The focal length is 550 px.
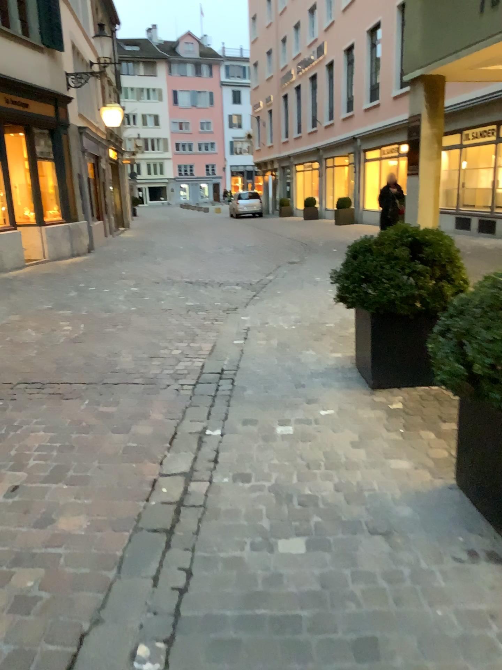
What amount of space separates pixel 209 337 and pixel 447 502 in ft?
9.76

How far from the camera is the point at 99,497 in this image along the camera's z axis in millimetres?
2395

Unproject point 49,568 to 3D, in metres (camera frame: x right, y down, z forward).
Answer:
(-0.70, 0.84, 1.94)

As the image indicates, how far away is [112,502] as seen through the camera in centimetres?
236

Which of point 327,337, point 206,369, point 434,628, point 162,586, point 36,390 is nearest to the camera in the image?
point 434,628

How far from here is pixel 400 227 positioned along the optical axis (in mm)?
3627

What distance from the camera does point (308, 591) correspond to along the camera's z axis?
1.79 m

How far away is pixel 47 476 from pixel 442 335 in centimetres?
186

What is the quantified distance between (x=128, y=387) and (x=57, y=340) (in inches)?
60.2

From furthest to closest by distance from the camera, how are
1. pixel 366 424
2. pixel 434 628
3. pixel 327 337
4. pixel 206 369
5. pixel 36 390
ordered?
1. pixel 327 337
2. pixel 206 369
3. pixel 36 390
4. pixel 366 424
5. pixel 434 628

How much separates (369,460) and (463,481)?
0.53m

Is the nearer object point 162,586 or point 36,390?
point 162,586

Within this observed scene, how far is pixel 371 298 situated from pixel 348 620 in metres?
2.03

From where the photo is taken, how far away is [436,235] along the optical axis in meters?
3.52

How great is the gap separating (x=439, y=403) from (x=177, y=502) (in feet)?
5.57

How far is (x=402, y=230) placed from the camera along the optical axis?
361 centimetres

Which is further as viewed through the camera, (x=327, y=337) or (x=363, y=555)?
(x=327, y=337)

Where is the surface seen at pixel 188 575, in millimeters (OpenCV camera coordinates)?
(-213, 857, 1911)

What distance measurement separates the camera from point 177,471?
2633mm

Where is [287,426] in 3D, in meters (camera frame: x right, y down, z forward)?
(0.21, 0.55, 3.07)

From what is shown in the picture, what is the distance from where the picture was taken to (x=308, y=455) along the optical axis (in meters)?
2.72

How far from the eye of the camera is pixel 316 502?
7.57ft
